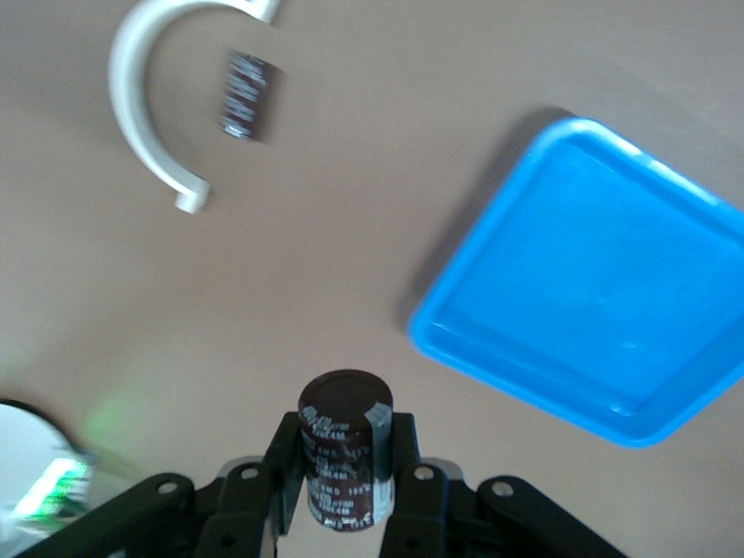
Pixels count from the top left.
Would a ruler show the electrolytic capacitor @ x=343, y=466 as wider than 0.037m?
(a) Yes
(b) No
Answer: (b)
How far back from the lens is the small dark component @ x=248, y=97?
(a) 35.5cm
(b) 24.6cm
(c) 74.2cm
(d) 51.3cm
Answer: (a)
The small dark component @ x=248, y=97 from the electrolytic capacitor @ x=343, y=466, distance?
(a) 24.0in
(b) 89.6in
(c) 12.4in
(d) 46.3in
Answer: (c)
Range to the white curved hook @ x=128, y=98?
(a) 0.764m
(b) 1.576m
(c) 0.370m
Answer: (c)
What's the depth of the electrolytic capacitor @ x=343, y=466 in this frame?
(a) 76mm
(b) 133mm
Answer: (b)
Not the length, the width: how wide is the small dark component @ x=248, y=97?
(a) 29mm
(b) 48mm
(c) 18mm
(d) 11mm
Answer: (a)
